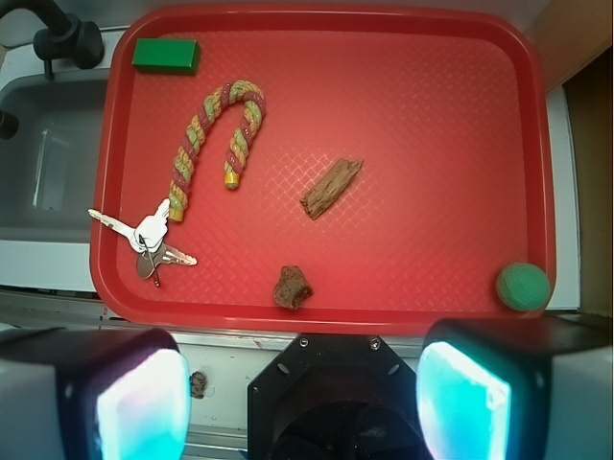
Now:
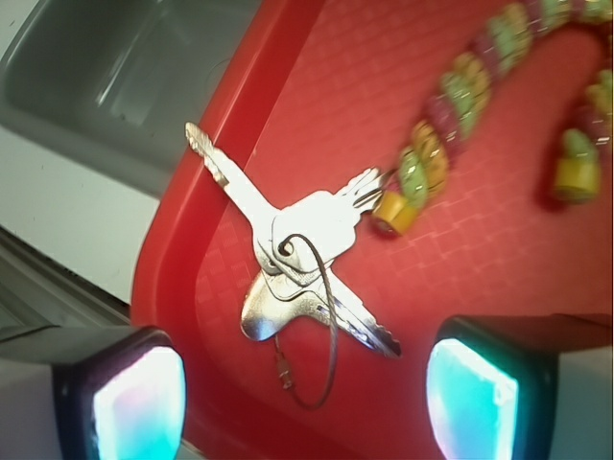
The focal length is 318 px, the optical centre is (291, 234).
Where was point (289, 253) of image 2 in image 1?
[145, 243]
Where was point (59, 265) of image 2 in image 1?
[54, 290]
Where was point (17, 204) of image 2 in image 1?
[19, 272]
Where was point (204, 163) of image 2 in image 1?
[101, 221]
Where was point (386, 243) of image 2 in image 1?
[178, 226]
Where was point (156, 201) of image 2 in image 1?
[87, 244]
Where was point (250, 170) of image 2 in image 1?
[120, 217]
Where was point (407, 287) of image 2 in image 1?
[192, 238]
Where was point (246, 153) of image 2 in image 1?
[116, 211]
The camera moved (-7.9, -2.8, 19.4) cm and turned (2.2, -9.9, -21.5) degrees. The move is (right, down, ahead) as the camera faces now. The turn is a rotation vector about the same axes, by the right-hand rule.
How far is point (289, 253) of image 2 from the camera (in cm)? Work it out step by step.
Match in image 1: (145, 243)
Lens distortion: small
Without the rotation = (145, 243) rotated by (-2.2, 9.9, 21.5) degrees = (210, 213)
Parallax in x = 210 − 289 = -79 px
Pixels from centre = 210 − 291 = -81 px
Depth = (focal length × move right − pixels from centre × move ahead) / parallax = (318 × (-7.9) − (-81) × 19.4) / (-79) = (-2512.2 − (-1571.4)) / (-79) = -940.8 / (-79) = 11.9 cm
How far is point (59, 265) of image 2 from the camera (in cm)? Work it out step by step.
Match in image 1: (54, 290)
Lens distortion: too large to triangulate
Depth by eye ≈ 14.7 cm
